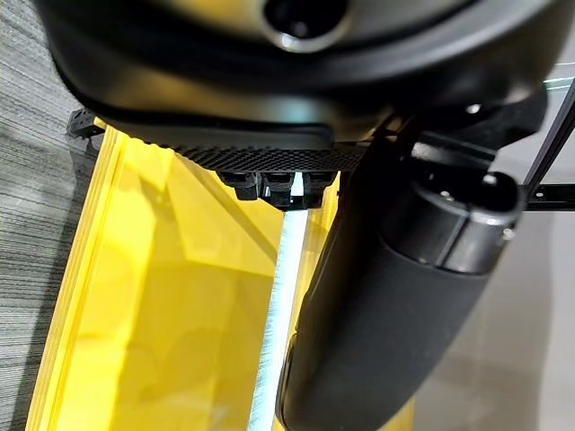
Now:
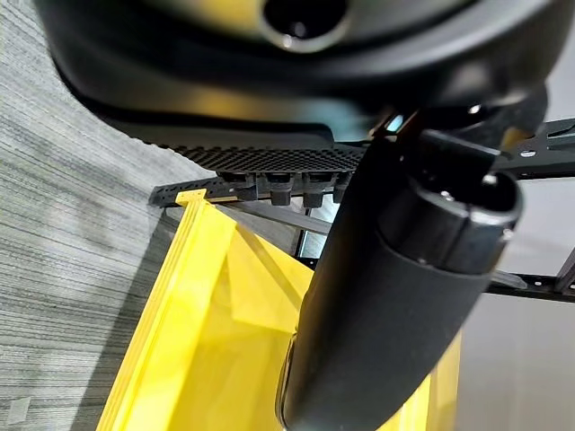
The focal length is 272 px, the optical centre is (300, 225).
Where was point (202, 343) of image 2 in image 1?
[153, 285]
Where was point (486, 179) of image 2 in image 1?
on the gripper
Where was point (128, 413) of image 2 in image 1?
[71, 363]
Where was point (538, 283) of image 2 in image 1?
hidden
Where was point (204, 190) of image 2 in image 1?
hidden
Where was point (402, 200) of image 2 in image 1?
on the gripper
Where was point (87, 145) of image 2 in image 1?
out of view
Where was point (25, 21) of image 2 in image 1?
out of view
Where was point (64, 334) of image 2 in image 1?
out of view
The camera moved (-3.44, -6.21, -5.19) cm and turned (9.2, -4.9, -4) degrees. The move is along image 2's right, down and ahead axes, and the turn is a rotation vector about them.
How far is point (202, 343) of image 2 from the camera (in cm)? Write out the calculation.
In image 1: (153, 285)
Lens distortion: small
Without the rotation = (153, 285) rotated by (-9.2, 4.9, 4) degrees = (171, 319)
Shift in x = 171 - 202 = -31 px
Pixels from centre = 171 - 300 = -129 px
Depth = (focal length · move right - pixels from centre · move ahead) / shift = (272 · (-3.44) - (-129) · (-5.19)) / (-31) = (-935.68 - 669.51) / (-31) = -1605.19 / (-31) = 51.8 cm
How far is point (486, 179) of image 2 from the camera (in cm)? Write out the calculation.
In image 1: it moves with the camera, so can't triangulate
Depth ≈ 5.3 cm
